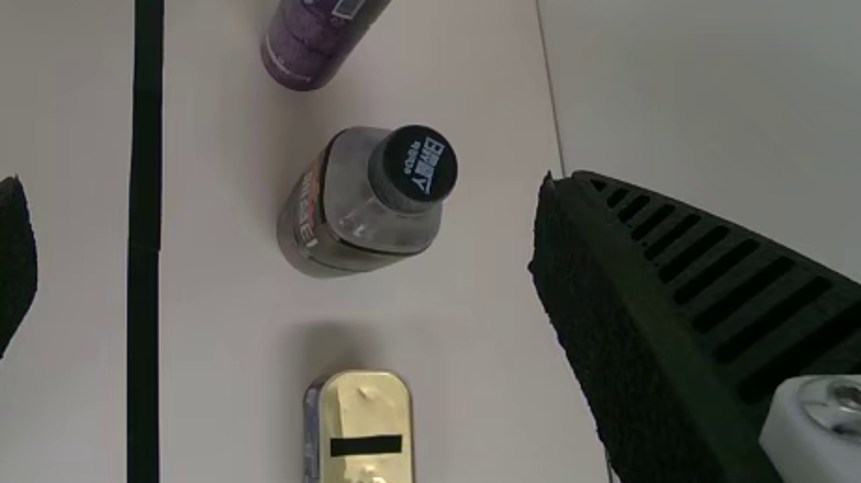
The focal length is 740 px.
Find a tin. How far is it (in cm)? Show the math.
Position in the image: (359, 457)
Edges: (304, 469), (412, 464)
Apparent size = sqrt((412 - 304)**2 + (469 - 464)**2) = 108 px
Physical size ~ 6.2 cm
Distance from the camera = focal length * physical size / apparent size = 740 * 6.2 / 108 = 42.5 cm
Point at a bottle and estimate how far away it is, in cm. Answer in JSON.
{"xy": [363, 206], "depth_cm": 36.0}
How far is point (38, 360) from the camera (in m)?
0.416
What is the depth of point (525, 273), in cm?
53.0
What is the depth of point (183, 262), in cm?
45.9
